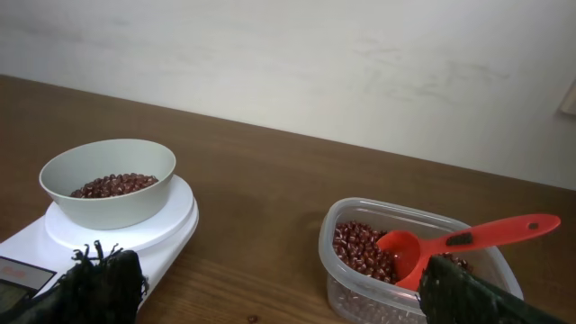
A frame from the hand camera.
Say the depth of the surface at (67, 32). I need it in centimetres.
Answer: 67.3cm
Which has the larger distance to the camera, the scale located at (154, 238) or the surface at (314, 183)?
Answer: the surface at (314, 183)
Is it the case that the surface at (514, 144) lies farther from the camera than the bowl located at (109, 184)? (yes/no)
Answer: yes
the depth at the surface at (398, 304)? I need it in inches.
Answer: 8.5in
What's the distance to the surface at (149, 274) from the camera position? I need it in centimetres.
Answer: 26.2cm
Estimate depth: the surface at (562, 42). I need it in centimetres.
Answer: 45.6cm
